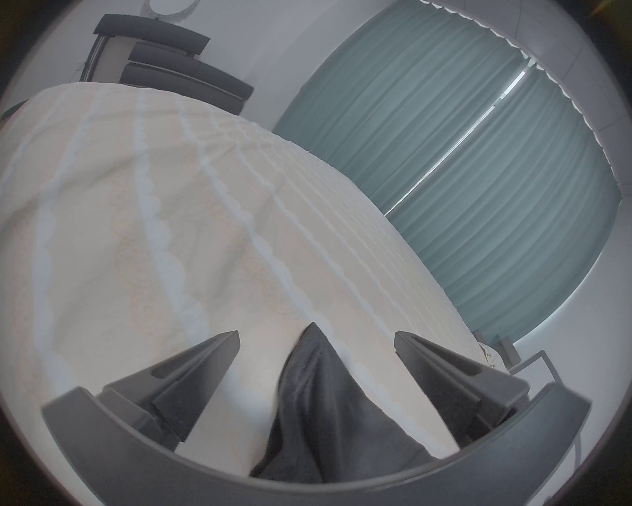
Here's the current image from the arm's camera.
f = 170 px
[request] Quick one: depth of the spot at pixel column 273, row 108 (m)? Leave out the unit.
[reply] 1.507
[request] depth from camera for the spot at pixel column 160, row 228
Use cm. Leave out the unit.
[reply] 8.7
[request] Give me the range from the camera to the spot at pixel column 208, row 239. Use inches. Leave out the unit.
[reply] 4.3
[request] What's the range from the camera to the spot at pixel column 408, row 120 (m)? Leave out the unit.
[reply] 1.061
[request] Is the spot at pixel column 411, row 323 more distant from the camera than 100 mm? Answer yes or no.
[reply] Yes.
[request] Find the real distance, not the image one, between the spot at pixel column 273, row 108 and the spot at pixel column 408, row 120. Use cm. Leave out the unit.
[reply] 140.0
